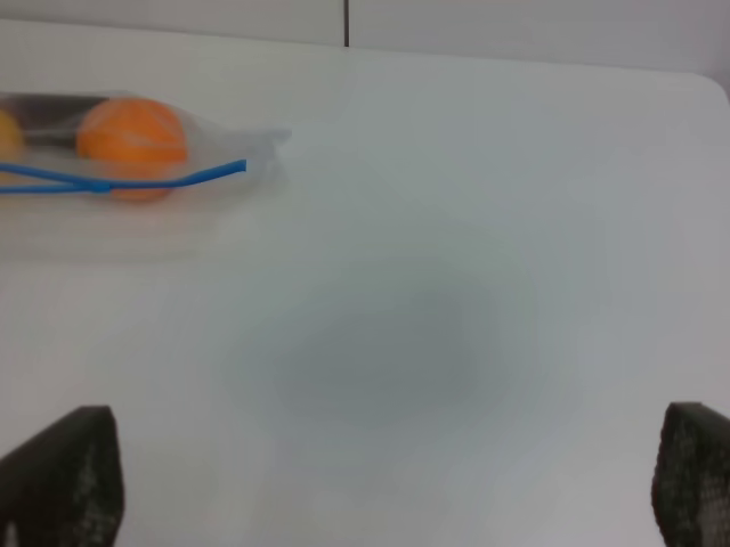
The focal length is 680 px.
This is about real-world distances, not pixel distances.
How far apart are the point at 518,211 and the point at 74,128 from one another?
334 millimetres

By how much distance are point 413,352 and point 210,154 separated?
0.768 feet

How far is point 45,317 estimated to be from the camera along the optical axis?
1.405 ft

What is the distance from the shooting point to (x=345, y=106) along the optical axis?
57.7 cm

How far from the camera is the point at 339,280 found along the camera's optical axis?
1.483 feet

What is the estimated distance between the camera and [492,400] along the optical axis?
1.299 ft

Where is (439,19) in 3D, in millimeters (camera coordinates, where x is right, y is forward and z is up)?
(68, 608, 227)

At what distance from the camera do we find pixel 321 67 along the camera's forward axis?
613 mm

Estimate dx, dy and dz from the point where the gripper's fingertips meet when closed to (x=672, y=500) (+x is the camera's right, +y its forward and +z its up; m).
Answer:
(0.046, -0.006, -0.006)

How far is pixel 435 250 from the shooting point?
1.549ft

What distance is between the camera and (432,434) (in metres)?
0.380

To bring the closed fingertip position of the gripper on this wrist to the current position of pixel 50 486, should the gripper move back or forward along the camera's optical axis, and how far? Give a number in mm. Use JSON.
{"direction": "back", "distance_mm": 24}

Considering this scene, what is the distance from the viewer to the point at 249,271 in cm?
45.5

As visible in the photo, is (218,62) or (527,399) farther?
(218,62)

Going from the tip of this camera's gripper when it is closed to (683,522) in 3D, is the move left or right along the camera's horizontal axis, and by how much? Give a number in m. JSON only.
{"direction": "right", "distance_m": 0.046}

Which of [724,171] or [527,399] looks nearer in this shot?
[527,399]

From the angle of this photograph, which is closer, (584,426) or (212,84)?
(584,426)

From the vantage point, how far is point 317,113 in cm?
56.9

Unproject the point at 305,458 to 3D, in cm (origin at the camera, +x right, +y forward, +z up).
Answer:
(-3.1, 36.9, -9.7)

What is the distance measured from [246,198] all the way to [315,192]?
5.0 centimetres

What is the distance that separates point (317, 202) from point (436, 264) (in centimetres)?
10.1

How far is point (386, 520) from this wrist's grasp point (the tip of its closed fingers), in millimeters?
246

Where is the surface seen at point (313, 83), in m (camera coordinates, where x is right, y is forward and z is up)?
(-0.043, 0.597, 0.168)

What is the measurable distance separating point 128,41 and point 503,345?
0.446 m

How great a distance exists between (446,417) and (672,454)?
0.278 metres
